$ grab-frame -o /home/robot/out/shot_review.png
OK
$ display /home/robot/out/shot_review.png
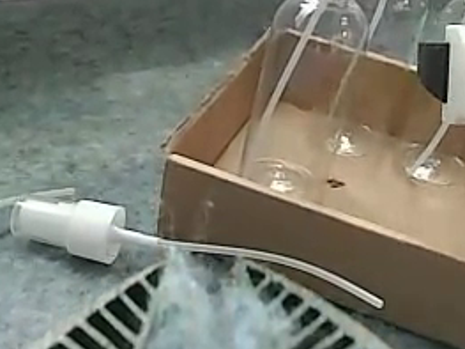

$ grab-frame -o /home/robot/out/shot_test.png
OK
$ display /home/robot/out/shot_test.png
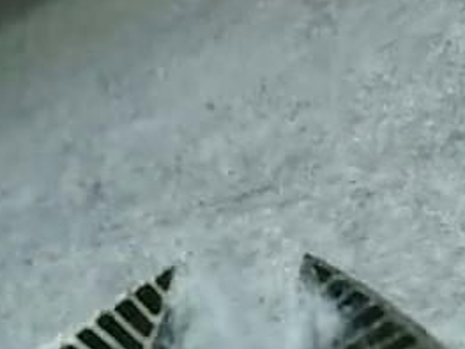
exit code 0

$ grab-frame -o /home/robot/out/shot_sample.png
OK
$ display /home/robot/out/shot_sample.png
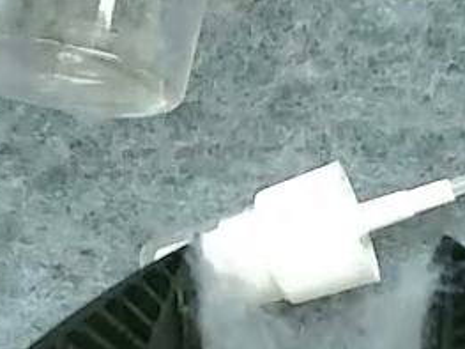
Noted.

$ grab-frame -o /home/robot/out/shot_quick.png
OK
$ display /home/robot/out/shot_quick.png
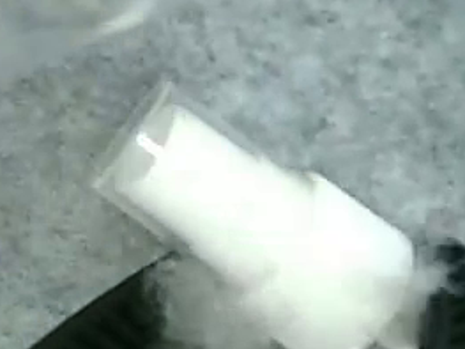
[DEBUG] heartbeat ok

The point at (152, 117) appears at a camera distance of 4.5 inches.
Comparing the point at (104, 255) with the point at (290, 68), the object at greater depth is the point at (104, 255).
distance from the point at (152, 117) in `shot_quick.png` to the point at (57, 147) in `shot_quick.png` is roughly 0.7 inches
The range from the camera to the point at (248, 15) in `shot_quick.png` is 4.1 inches.
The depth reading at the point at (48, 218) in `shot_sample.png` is 6.3 inches.
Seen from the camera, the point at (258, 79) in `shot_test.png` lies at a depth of 12.9 inches.
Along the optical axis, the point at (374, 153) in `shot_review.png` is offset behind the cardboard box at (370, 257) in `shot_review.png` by 4.7 inches.
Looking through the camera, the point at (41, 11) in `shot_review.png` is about 19.1 inches away.
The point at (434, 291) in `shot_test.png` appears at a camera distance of 9.5 inches.
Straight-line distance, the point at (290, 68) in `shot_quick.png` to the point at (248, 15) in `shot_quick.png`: 0.4 inches.
